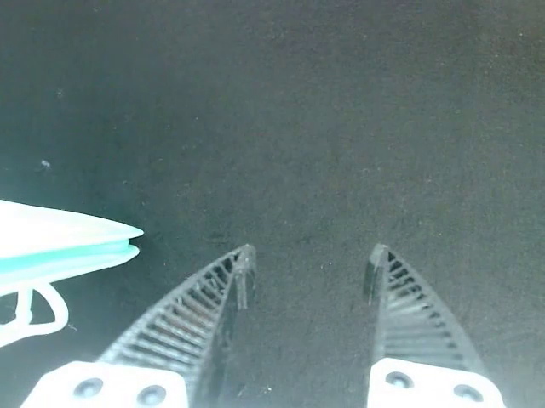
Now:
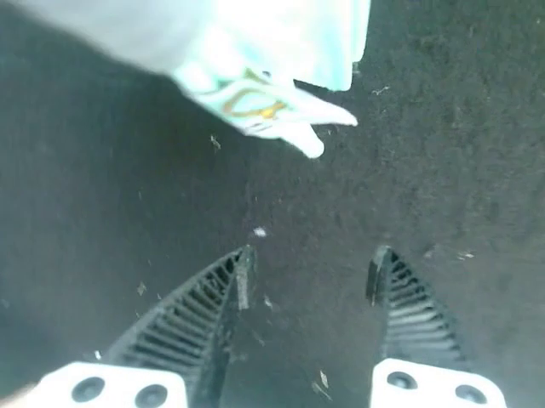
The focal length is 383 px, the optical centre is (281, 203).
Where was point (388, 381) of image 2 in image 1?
on the gripper
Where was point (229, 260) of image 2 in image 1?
on the gripper
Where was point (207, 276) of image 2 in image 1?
on the gripper
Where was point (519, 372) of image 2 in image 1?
out of view
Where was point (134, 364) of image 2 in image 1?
on the gripper
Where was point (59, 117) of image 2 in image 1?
out of view
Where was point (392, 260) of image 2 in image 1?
on the gripper
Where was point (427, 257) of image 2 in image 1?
[235, 394]
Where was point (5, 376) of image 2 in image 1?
out of view
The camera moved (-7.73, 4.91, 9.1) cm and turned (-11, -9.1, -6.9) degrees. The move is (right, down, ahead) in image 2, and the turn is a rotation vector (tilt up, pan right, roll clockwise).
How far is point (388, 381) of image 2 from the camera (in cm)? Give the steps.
In image 1: it moves with the camera, so can't triangulate
Estimated depth ~ 7.7 cm
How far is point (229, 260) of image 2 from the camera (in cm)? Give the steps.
In image 1: it moves with the camera, so can't triangulate
Estimated depth ~ 13.1 cm
